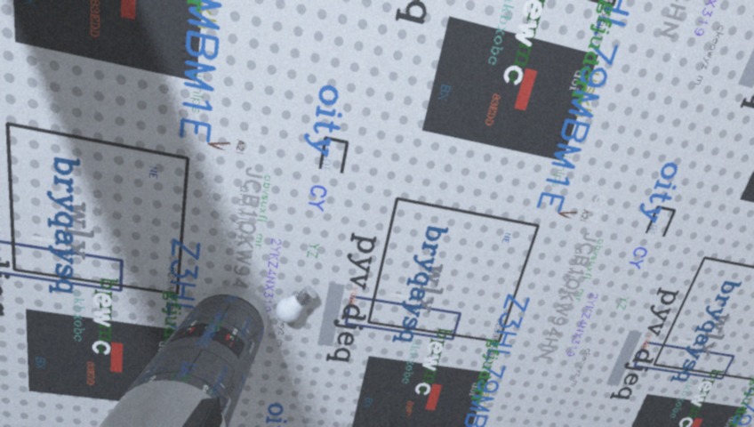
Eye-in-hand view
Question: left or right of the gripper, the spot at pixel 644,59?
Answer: right

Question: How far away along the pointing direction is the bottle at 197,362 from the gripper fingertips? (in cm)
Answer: 5.5 centimetres

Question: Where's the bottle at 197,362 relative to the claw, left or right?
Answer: left

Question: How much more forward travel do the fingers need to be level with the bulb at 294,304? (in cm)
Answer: 13.1 centimetres

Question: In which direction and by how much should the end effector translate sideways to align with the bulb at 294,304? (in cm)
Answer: left 3.2 centimetres

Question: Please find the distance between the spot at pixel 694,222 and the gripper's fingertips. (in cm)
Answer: 33.9 centimetres

